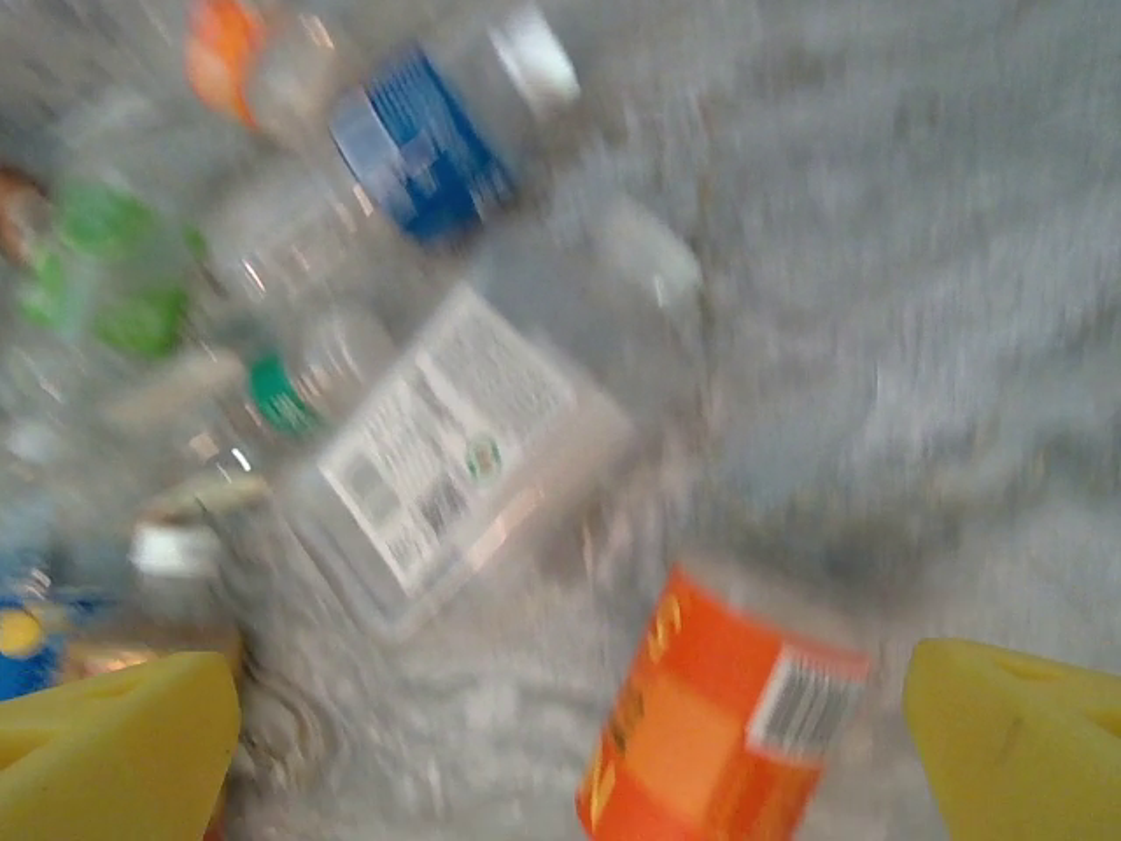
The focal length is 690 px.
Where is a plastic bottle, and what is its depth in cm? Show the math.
Location: (550, 358)
Edge pixels: (335, 584), (672, 234)
Apparent size = √((672 - 335)² + (584 - 234)²) = 486 px
True size ≈ 16.1 cm
Depth = focal length × true size / apparent size = 690 × 16.1 / 486 = 22.9 cm
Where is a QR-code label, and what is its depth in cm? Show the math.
Location: (808, 701)
Edge pixels: (784, 755), (824, 666)
Apparent size = √((824 - 784)² + (755 - 666)²) = 98 px
True size ≈ 2.4 cm
Depth = focal length × true size / apparent size = 690 × 2.4 / 98 = 16.9 cm
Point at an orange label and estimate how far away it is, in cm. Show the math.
Location: (733, 705)
Edge pixels: (618, 696), (816, 781)
Apparent size = √((816 - 618)² + (781 - 696)²) = 215 px
True size ≈ 5.4 cm
Depth = focal length × true size / apparent size = 690 × 5.4 / 215 = 17.3 cm
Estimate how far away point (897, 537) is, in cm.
21.3
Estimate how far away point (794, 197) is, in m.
0.246
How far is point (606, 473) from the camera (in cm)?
25.5
